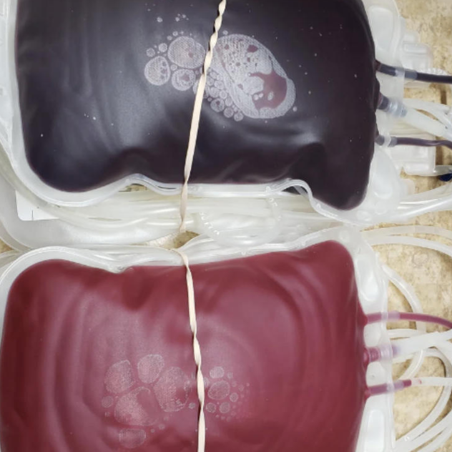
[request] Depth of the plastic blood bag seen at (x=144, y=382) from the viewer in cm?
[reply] 35.7 centimetres
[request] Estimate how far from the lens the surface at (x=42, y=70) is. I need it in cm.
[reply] 35.0 centimetres
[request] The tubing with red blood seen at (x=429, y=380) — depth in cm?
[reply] 41.9 centimetres
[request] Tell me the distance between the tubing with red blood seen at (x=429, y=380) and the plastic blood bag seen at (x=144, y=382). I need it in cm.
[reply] 13.5 centimetres
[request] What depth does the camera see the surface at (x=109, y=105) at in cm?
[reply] 35.0 centimetres
